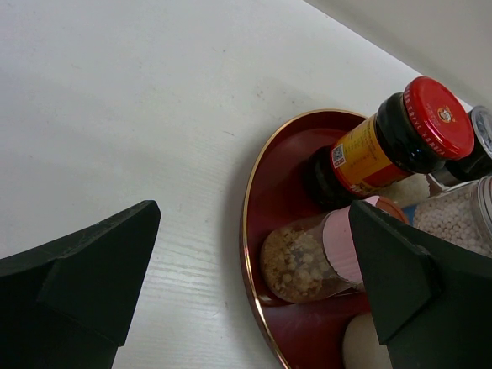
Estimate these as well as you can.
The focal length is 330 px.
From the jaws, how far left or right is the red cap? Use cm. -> 12.4 cm right.
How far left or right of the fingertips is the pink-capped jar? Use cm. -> 3.7 cm right.
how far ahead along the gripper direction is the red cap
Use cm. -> 9.1 cm.
